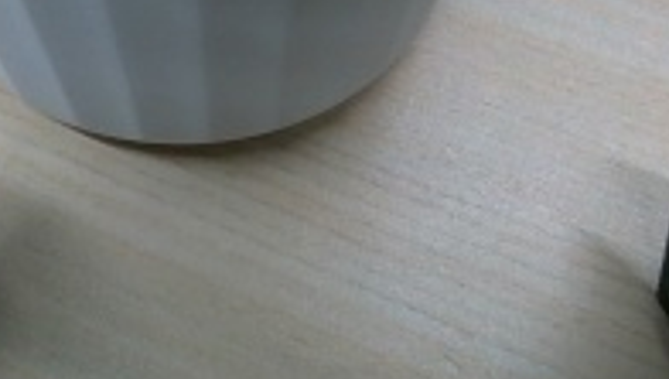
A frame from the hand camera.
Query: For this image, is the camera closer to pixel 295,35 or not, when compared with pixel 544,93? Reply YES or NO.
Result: YES
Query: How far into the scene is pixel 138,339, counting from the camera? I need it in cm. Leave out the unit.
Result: 9.9
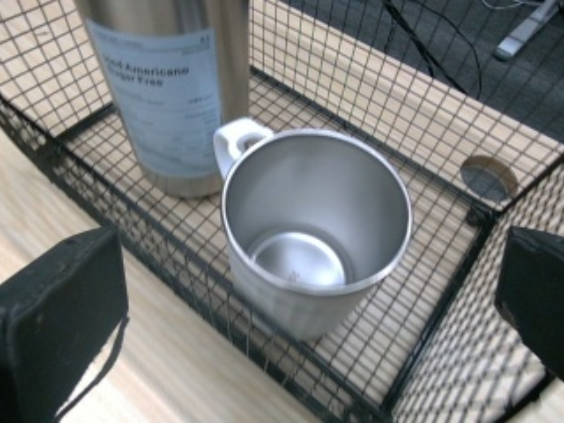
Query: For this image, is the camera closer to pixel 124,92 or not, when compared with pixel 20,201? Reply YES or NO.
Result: YES
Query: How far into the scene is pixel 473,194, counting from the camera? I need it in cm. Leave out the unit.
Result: 31.8
